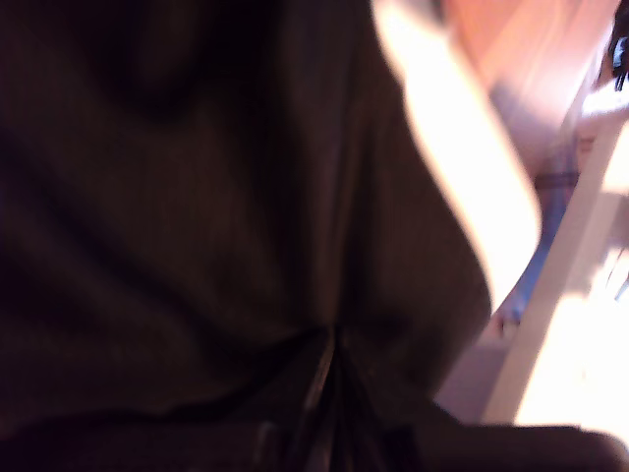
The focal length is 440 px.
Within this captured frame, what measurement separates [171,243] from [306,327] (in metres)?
0.05

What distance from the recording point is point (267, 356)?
0.13 m

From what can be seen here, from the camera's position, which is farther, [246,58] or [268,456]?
[246,58]

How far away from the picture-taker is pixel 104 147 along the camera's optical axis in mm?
105

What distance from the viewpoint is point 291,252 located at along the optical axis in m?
0.13

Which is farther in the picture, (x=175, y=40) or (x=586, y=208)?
(x=586, y=208)

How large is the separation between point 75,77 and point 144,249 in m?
0.04

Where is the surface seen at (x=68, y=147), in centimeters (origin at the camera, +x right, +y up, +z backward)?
(-5.8, 2.2, -10.0)

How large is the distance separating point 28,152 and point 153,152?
0.03 metres

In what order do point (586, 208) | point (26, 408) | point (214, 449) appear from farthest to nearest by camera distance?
point (586, 208)
point (26, 408)
point (214, 449)

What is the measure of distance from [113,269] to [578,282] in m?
0.32

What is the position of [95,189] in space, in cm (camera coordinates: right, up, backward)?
(-5.4, 1.3, -10.4)

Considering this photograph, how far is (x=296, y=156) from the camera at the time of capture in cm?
13.2

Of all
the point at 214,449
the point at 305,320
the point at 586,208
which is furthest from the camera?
the point at 586,208

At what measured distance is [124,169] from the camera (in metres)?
0.11

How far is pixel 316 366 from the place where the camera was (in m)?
0.10

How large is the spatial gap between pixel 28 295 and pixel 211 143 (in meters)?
0.06

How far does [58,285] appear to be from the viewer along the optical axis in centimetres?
10.1

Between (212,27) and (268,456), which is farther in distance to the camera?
(212,27)

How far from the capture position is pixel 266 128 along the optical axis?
5.03 inches

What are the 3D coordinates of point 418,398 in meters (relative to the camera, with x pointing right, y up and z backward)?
(0.018, -0.030, -0.088)

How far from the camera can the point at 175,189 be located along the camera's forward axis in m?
0.11
